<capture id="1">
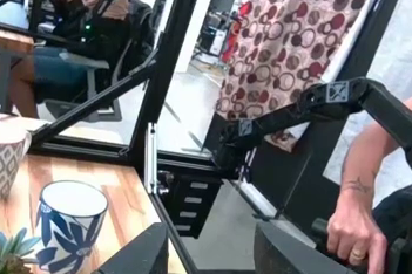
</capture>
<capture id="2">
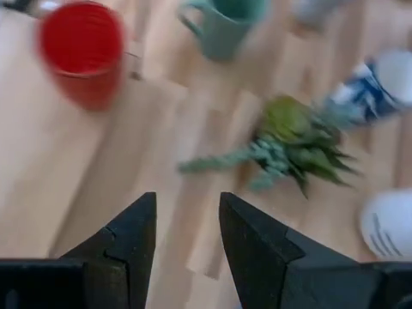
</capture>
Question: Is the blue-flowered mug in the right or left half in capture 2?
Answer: Right.

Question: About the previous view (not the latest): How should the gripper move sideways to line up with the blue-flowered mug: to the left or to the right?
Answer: Left.

